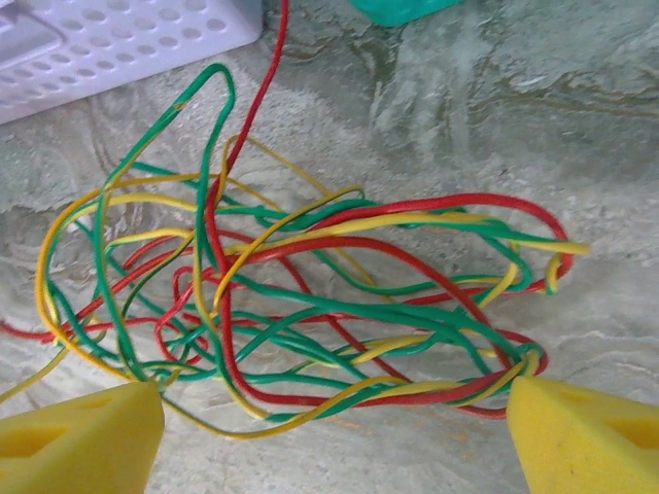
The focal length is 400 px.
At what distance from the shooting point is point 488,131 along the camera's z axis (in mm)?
162

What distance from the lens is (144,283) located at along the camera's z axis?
0.713 feet

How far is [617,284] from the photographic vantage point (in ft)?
0.455

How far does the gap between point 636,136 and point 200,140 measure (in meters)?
0.196

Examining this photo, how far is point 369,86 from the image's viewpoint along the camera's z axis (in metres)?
0.185

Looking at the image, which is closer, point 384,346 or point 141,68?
point 384,346

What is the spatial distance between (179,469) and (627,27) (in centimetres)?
26.8

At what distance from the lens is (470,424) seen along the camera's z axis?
14.9 cm

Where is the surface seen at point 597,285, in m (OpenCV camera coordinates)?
(0.094, 0.013, 0.141)

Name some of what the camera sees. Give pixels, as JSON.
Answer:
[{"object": "cables", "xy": [309, 298]}]

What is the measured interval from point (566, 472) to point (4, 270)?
324 millimetres

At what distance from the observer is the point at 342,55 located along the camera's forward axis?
193 mm

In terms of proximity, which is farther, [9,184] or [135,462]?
[9,184]

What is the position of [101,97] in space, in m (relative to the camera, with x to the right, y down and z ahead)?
(-0.146, -0.095, 0.253)

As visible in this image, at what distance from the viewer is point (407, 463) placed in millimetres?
156

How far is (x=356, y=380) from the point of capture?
0.167m

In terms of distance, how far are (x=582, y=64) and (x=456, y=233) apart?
0.080 m
